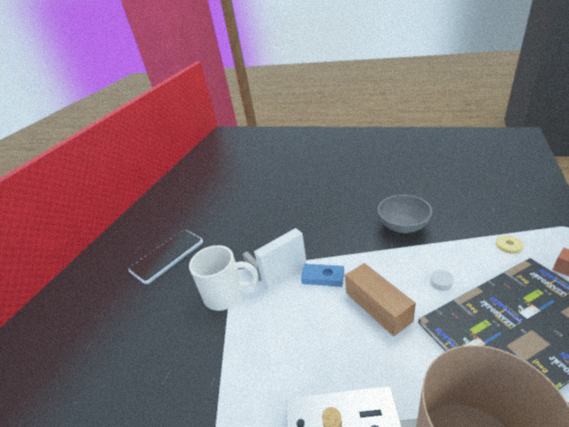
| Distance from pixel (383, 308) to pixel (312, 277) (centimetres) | 15.3 |
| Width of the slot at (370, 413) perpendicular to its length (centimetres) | 0.9 |
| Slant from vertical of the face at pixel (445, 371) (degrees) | 0 |
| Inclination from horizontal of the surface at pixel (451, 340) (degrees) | 0 |
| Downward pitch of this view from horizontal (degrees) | 36 |
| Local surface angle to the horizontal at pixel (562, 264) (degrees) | 89 |
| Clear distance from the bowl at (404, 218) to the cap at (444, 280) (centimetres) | 10.1 |
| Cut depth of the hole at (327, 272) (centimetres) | 1.0 |
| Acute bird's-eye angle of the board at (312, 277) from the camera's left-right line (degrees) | 13 |
